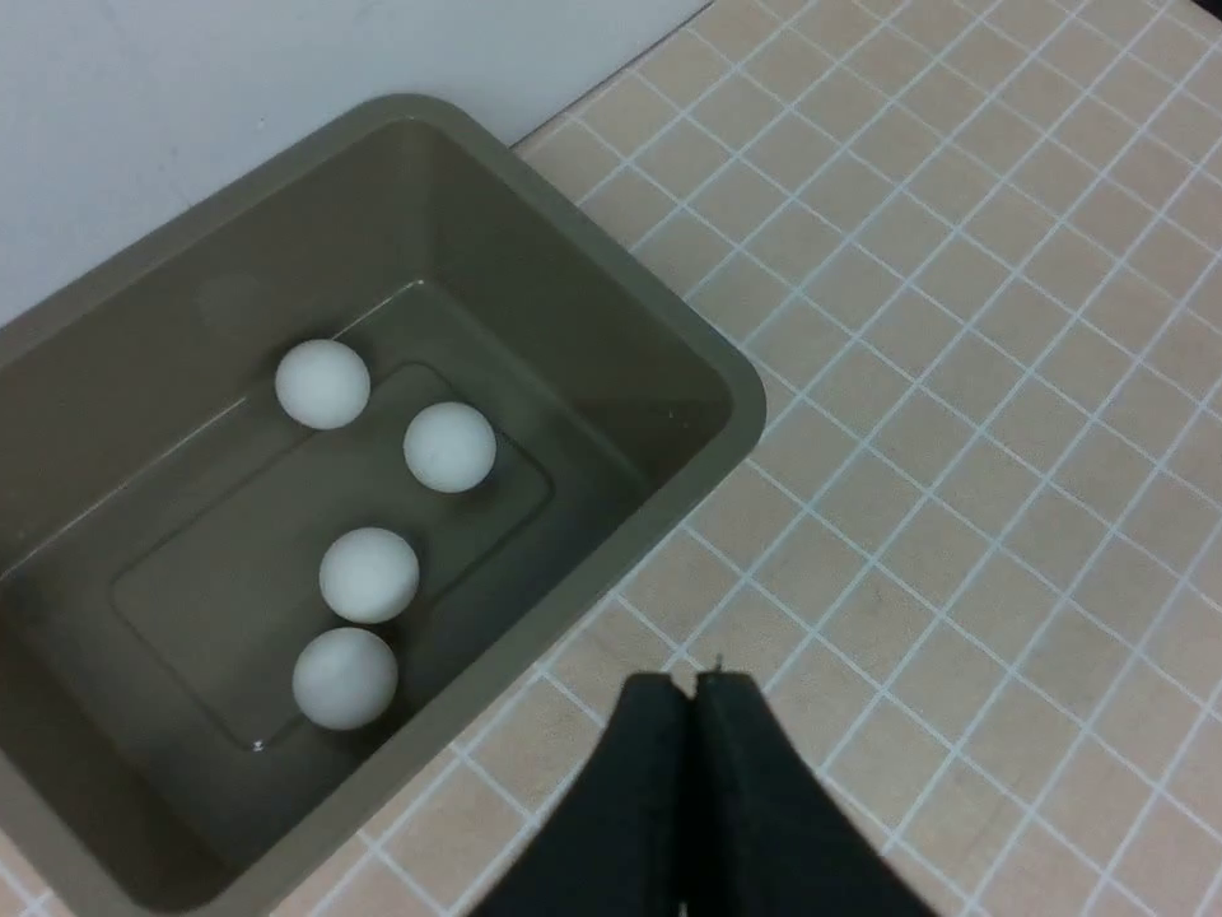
- What's the minimum gripper opening that fits around the white table tennis ball @ 451,434? Reply in plain English.
- The white table tennis ball @ 451,434 has a width of 3.8 centimeters.
- How far is the white table tennis ball @ 451,434 from where the picture was taken? Reply in plain English.
- Seen from the camera, the white table tennis ball @ 451,434 lies at a depth of 48.4 centimeters.
